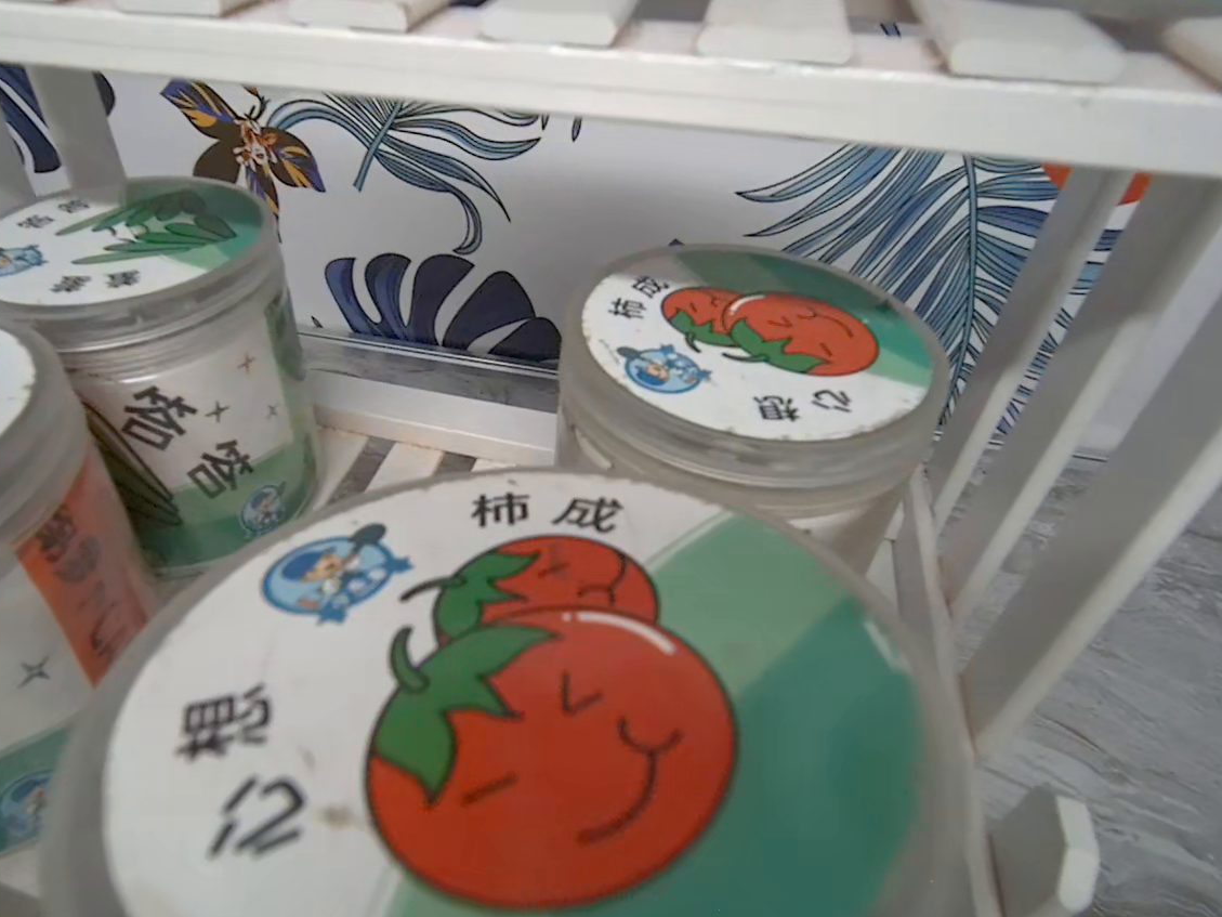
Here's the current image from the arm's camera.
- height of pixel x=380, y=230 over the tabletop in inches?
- Its height is 2.5 inches.
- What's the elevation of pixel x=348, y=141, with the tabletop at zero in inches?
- Its height is 4.8 inches.
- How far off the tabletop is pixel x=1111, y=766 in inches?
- Its height is 0.0 inches.
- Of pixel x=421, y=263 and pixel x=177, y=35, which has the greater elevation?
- Pixel x=177, y=35 is higher.
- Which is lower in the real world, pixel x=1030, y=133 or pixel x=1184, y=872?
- It's pixel x=1184, y=872.
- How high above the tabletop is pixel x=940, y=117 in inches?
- Its height is 10.8 inches.
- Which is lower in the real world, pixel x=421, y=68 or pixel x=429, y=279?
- It's pixel x=429, y=279.
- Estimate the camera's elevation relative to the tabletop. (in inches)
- The camera is at 12.0 inches.
